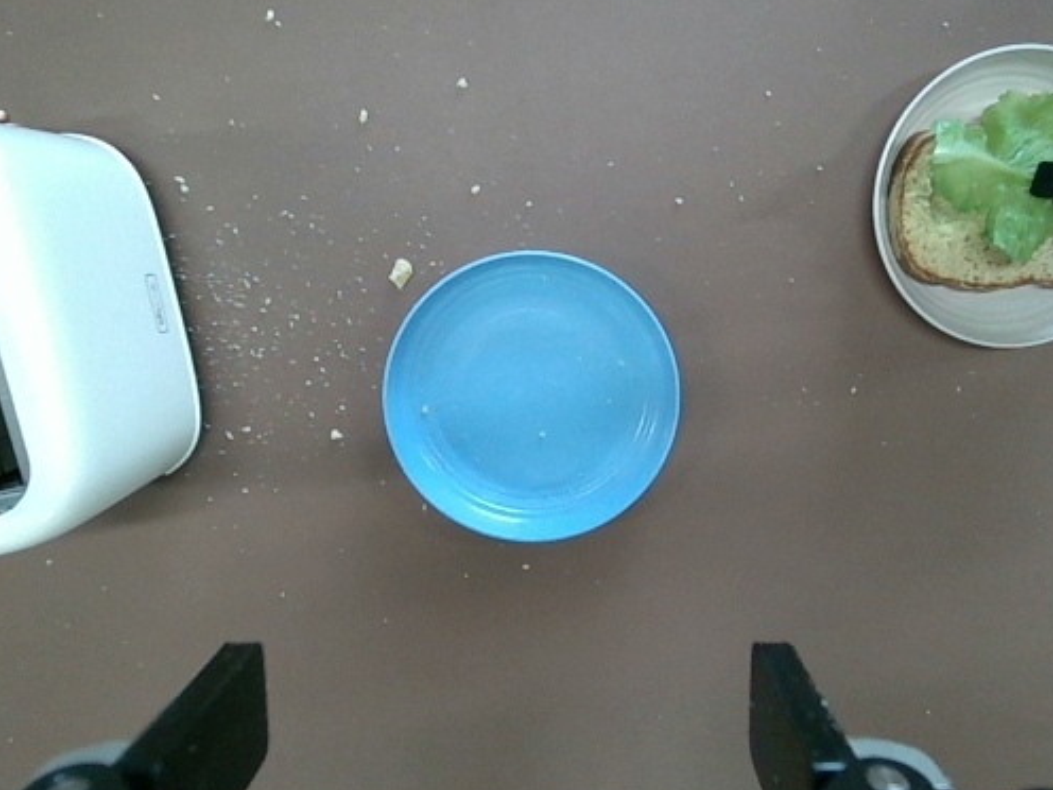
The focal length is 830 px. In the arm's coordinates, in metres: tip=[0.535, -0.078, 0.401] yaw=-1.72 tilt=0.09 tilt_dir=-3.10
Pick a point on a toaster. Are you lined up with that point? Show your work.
Toaster: at (26, 281)
Spot straight below the gripper: (538, 338)
Offset right in the picture ≈ -0.245 m
Offset up in the picture ≈ 0.058 m
Picture right, in the arm's axes = (cos(yaw), sin(yaw)) = (cos(-1.72), sin(-1.72)) = (-0.149, -0.989)
Picture up, in the arm's axes = (-sin(yaw), cos(yaw)) = (0.989, -0.149)
Move = offset right · picture right + offset up · picture up = -0.245 · (-0.149, -0.989) + 0.058 · (0.989, -0.149) = (0.094, 0.234) m
New position = tip + move = (0.535, -0.078) + (0.094, 0.234) = (0.629, 0.156) m
Distance to move = √(0.094² + 0.234²) = 0.252 m
Lined up (within 0.02 m)? 0.252 ≥ 0.02, so no
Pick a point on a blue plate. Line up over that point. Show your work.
Blue plate: at (529, 391)
Spot straight below the gripper: (538, 338)
Offset right in the picture ≈ -0.007 m
Offset up in the picture ≈ -0.037 m
Picture right, in the arm's axes = (cos(yaw), sin(yaw)) = (cos(-1.72), sin(-1.72)) = (-0.149, -0.989)
Picture up, in the arm's axes = (-sin(yaw), cos(yaw)) = (0.989, -0.149)
Move = offset right · picture right + offset up · picture up = -0.007 · (-0.149, -0.989) + (-0.037) · (0.989, -0.149) = (-0.036, 0.012) m
New position = tip + move = (0.535, -0.078) + (-0.036, 0.012) = (0.499, -0.066) m
Distance to move = √((-0.036)² + 0.012²) = 0.038 m
Lined up to begin with (within 0.02 m)? 0.038 ≥ 0.02, so no
